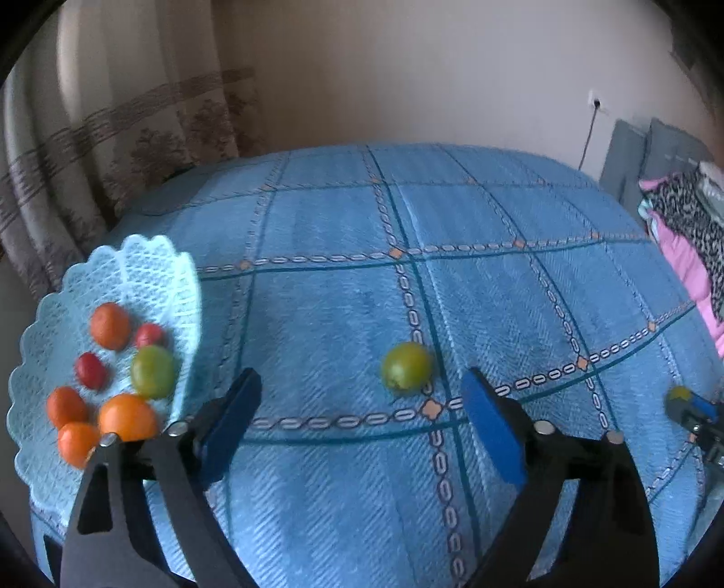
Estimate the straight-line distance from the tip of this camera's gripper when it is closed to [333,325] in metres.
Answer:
0.059

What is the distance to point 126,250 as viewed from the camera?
6.66 inches

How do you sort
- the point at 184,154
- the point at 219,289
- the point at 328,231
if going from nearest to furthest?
the point at 219,289, the point at 328,231, the point at 184,154

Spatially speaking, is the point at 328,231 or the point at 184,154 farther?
the point at 184,154

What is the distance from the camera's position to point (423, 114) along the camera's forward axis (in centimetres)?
88.2

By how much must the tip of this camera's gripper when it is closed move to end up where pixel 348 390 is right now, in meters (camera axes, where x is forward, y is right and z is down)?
(0.025, -0.007, 0.019)

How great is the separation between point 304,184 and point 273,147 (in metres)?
0.819

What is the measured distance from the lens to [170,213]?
0.283 m

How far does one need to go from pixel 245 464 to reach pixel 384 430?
7.9 cm

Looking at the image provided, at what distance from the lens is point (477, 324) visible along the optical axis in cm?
18.4

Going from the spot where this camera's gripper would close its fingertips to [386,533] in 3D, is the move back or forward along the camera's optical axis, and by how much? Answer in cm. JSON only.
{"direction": "back", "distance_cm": 2.8}

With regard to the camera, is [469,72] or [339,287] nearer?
[339,287]

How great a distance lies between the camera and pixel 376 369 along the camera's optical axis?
16.5 cm

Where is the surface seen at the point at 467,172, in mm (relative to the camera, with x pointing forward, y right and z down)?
(341, 148, -174)

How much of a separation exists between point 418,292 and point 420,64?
100.6 cm

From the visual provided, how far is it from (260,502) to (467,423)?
0.401 ft

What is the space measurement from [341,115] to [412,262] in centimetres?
92.9

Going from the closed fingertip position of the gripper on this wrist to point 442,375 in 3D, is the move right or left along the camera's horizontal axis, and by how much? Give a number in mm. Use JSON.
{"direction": "right", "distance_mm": 50}

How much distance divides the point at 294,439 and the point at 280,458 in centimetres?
1.3

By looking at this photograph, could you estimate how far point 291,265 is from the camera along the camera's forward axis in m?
0.219

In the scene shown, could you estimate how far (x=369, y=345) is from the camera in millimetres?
176

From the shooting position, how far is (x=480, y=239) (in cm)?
24.3

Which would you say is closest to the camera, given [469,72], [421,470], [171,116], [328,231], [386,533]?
[386,533]

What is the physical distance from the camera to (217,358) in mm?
165

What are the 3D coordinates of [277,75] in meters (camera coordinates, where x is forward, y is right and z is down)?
(0.731, -0.297, -0.792)

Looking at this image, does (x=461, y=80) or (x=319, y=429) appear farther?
(x=461, y=80)

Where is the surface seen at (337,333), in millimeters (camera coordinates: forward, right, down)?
(181, -15, 23)
